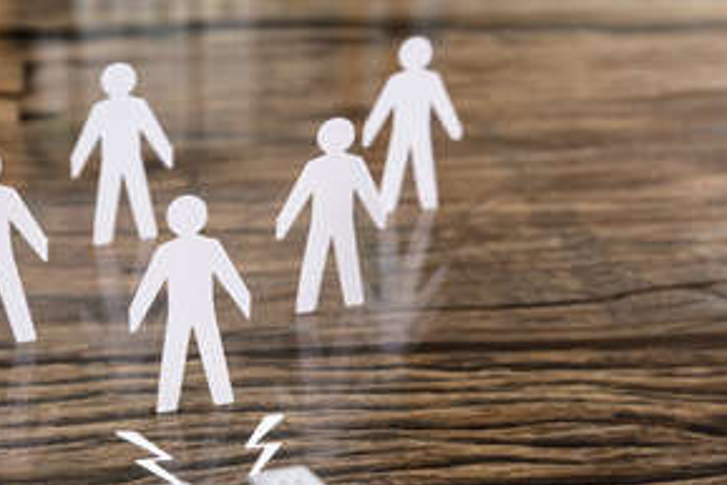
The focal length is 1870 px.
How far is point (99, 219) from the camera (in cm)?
55.8
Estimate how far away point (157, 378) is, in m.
0.482
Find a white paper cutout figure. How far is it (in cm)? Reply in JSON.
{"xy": [189, 302], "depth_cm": 47.2}
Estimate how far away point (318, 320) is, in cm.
51.1
